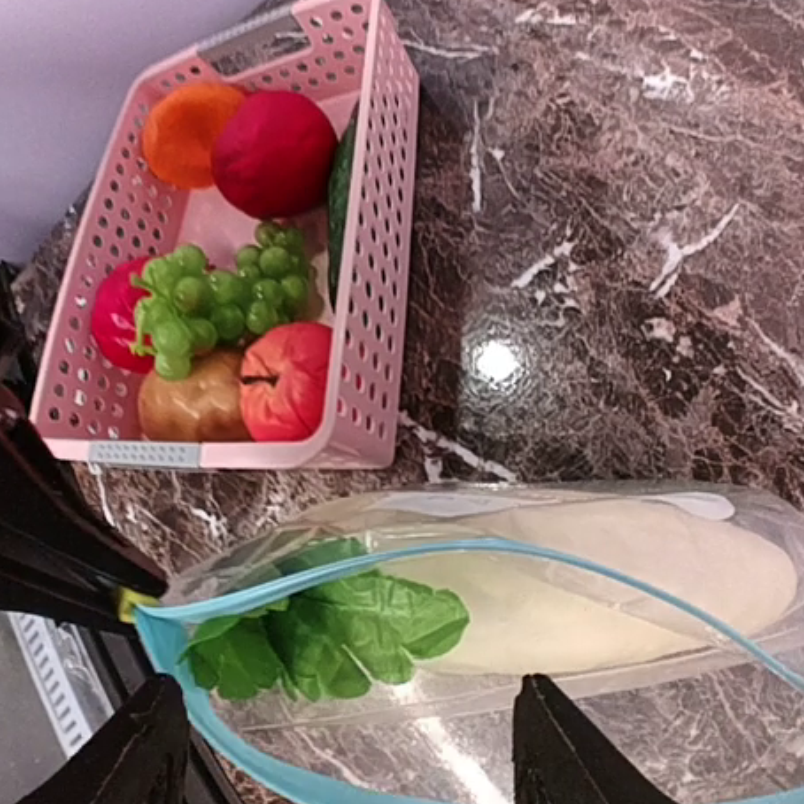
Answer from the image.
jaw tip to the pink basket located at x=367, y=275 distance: 8.3 inches
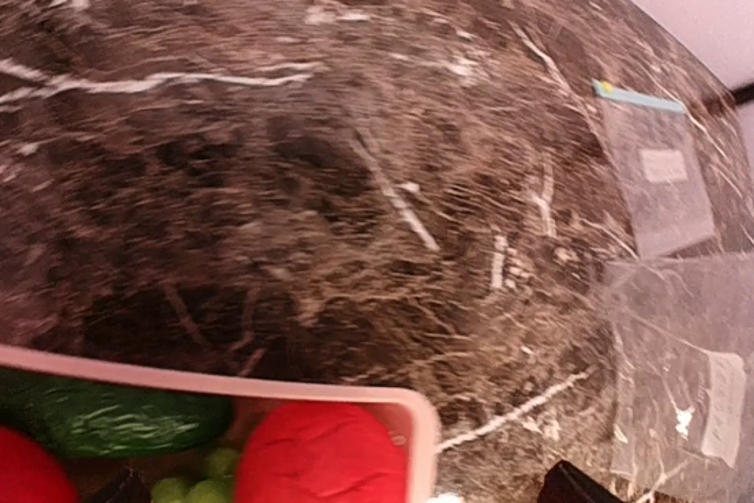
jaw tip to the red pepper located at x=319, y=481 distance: 2.1 inches
